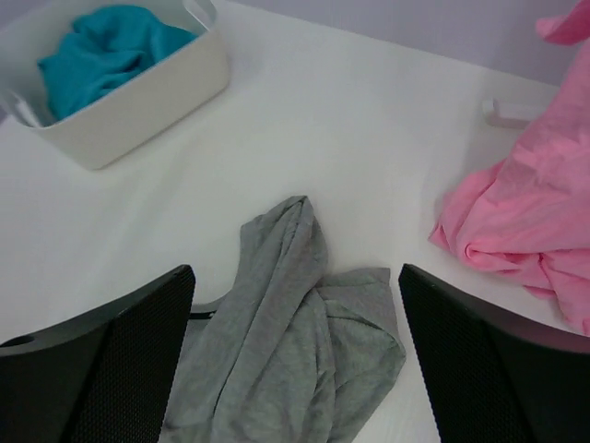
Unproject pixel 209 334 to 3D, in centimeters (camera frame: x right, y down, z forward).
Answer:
(-9.1, 11.1, 36.6)

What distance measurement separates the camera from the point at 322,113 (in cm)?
55.3

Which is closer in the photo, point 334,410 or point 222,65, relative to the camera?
point 334,410

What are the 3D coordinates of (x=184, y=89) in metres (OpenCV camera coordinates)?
(-0.161, -0.192, 0.508)

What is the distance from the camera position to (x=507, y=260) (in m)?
0.401

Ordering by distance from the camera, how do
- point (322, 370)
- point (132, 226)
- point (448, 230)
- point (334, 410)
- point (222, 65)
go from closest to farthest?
point (322, 370), point (334, 410), point (448, 230), point (132, 226), point (222, 65)

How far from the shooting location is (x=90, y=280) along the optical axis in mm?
466

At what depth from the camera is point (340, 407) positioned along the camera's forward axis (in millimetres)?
395

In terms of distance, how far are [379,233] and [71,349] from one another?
1.418 ft

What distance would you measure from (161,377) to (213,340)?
0.261 meters

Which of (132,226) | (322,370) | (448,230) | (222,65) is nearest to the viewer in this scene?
(322,370)

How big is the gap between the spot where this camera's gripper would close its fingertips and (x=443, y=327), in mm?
63

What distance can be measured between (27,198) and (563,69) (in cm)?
81.1

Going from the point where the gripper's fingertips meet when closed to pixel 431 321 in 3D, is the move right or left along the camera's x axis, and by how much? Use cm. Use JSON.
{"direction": "right", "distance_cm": 4.4}

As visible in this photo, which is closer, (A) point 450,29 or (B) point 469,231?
(B) point 469,231

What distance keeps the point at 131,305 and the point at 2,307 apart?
1.626 ft

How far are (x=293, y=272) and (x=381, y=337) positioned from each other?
121mm

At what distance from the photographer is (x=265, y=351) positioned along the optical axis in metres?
0.363

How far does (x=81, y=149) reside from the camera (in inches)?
18.74

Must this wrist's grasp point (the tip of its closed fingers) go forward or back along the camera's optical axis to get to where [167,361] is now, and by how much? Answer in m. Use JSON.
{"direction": "back", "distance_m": 0.029}

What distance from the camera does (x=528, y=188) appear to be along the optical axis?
1.174 feet

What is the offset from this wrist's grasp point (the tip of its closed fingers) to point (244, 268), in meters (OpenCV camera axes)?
(-0.065, 0.034, 0.301)

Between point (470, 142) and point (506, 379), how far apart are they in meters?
0.518

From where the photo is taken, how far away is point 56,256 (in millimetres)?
481

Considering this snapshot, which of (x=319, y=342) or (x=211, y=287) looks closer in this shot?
(x=319, y=342)

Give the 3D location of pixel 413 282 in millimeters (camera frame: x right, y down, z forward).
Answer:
(43, 21, 135)

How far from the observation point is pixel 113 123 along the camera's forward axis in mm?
469
